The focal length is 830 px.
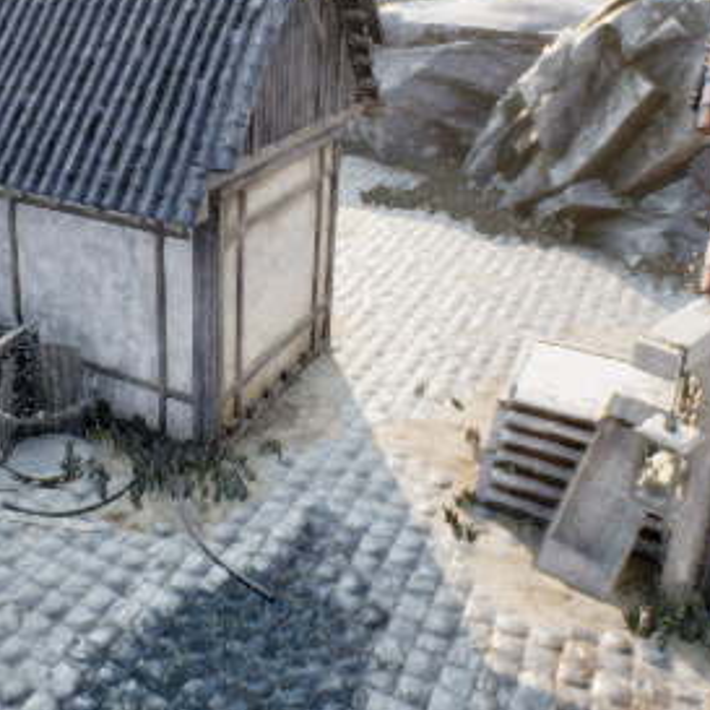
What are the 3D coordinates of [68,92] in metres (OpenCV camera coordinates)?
(-2.70, -2.47, 7.29)

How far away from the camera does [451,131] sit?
62.3 feet

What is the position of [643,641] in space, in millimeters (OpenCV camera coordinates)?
(2159, 2122, 7606)

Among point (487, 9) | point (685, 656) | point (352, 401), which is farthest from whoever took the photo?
point (487, 9)

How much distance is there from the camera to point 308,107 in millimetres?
9040

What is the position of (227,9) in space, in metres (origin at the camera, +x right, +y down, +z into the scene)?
(-1.13, -3.15, 7.10)

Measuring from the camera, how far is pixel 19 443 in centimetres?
878

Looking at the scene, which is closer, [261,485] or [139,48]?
[139,48]

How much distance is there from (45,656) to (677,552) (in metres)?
5.02

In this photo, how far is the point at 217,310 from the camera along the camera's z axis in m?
8.09

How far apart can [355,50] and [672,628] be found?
657 centimetres

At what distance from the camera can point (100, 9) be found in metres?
7.50

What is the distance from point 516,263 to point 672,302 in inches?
90.9

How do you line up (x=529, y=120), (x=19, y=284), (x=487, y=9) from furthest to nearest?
(x=487, y=9) > (x=529, y=120) > (x=19, y=284)

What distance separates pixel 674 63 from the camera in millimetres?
14750

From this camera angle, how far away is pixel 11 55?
7615mm

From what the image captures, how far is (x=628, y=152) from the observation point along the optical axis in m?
15.1

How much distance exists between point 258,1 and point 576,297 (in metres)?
7.86

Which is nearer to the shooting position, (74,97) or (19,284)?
(74,97)

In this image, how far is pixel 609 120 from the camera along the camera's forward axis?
1492cm

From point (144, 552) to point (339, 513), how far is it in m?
1.89

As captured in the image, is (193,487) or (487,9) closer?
(193,487)

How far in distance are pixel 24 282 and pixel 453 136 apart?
12.4m
